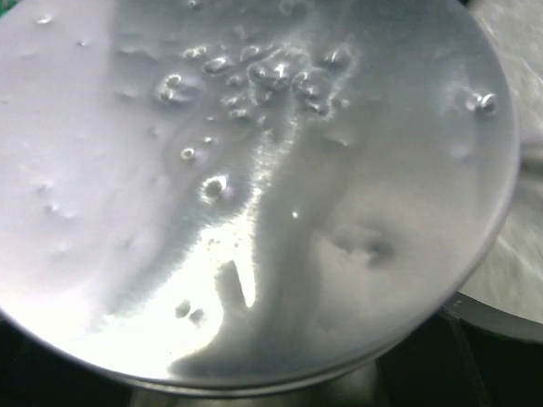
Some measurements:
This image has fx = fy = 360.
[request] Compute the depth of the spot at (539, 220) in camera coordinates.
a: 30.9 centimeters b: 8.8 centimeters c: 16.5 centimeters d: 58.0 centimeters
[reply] c
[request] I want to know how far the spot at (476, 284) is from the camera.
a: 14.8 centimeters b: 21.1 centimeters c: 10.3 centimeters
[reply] a
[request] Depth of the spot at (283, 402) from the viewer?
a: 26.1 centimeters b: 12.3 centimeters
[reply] b
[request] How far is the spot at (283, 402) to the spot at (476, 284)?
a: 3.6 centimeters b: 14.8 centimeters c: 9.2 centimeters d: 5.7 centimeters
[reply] c
